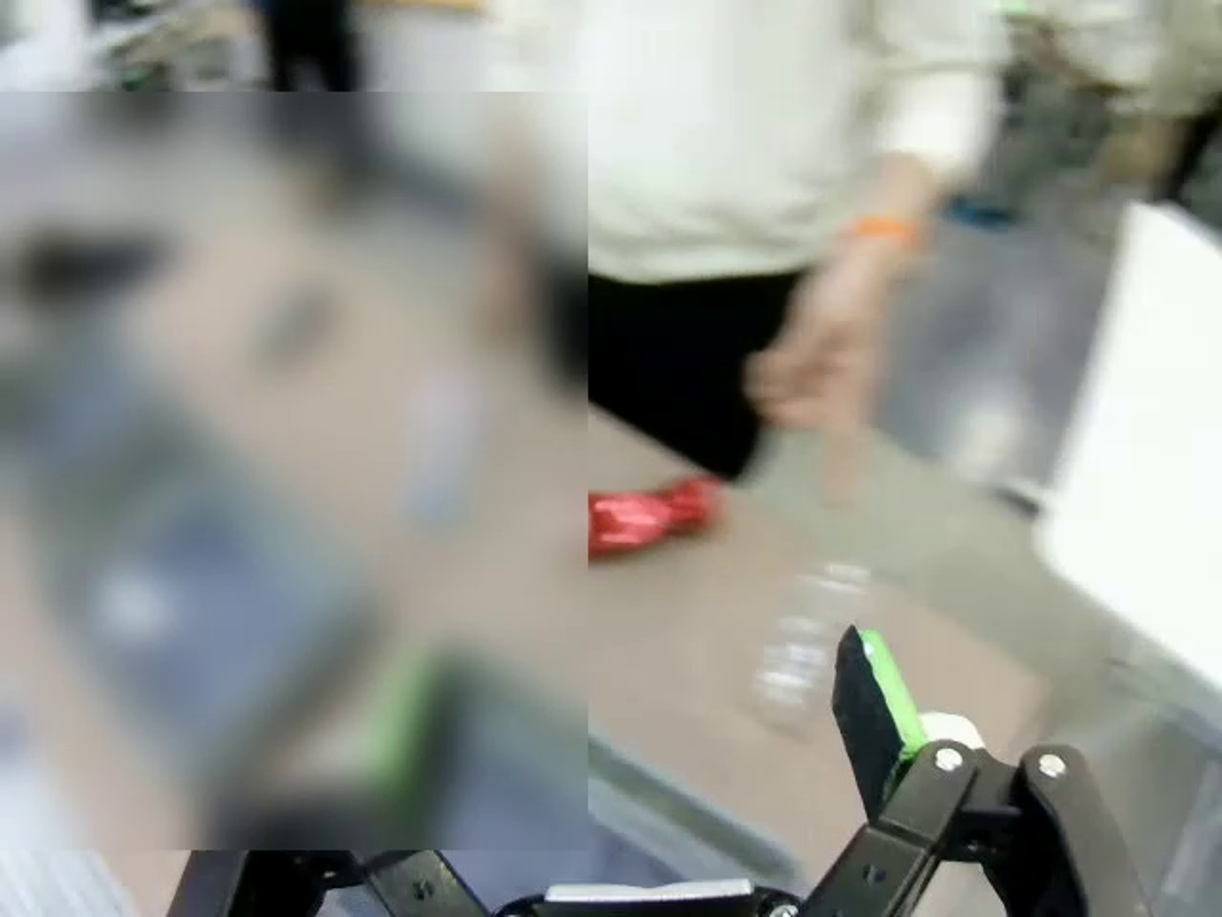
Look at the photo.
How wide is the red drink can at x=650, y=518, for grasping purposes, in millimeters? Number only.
44
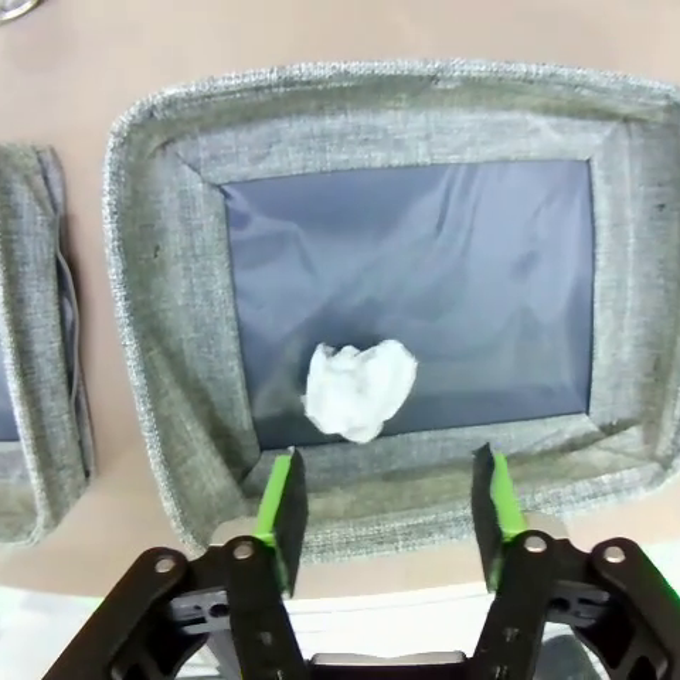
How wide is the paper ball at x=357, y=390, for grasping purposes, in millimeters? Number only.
54
